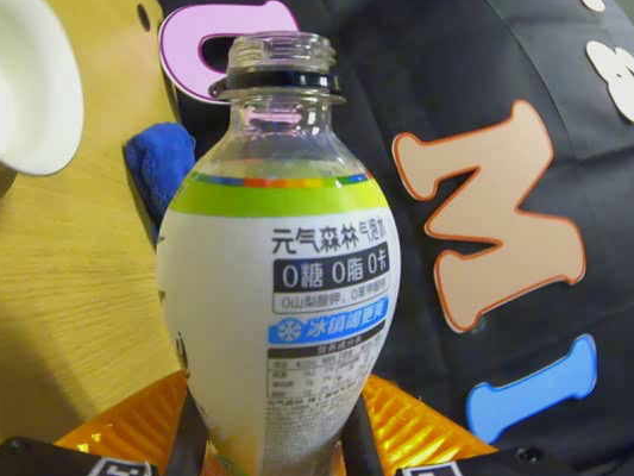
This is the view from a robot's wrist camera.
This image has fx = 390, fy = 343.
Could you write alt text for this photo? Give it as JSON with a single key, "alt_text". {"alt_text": "A clear bottle with a white and green Chinese label held between orange gripper fingers, with colourful cut-out letters on a black surface behind it."}
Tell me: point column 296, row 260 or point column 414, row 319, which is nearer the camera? Point column 296, row 260.
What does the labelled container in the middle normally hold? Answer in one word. Drinks
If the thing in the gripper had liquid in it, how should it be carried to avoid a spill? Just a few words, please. Keep it upright
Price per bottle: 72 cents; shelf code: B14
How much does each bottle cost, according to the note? Each bottle costs 72 cents.
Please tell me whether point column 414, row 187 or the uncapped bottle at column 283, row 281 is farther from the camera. Point column 414, row 187.
